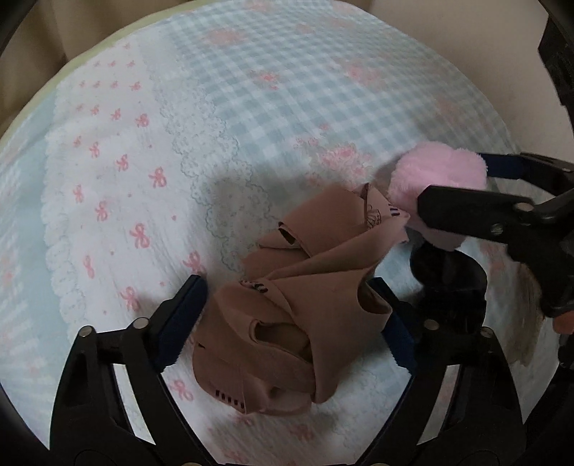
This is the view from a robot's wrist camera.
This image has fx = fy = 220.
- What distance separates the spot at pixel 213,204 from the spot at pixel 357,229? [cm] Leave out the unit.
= 7
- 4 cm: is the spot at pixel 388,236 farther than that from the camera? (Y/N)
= Y.
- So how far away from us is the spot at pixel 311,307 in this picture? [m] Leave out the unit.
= 0.07
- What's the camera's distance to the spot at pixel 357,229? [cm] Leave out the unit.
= 9
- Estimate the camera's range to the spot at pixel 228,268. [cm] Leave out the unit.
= 10
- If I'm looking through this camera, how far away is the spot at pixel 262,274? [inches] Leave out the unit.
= 4
